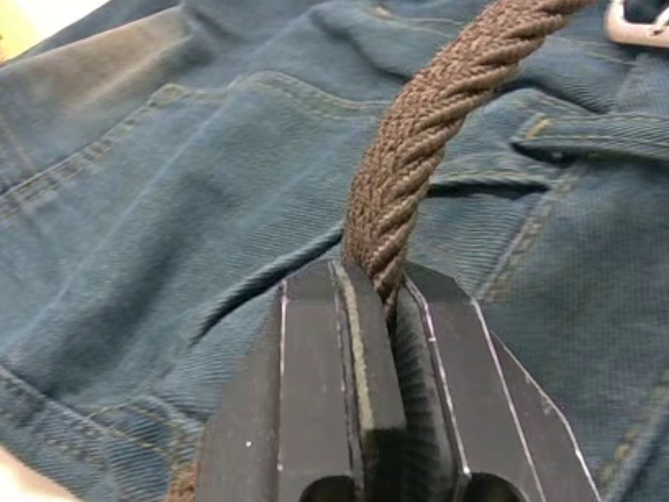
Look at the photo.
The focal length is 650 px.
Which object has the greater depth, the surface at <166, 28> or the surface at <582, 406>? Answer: surface at <166, 28>
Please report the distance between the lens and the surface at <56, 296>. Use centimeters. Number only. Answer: 21
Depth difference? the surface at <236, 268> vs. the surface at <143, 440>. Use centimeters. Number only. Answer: 3
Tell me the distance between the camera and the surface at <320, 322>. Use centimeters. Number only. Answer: 7
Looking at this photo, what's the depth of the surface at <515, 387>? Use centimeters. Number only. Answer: 7
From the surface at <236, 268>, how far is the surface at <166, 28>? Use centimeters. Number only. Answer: 16
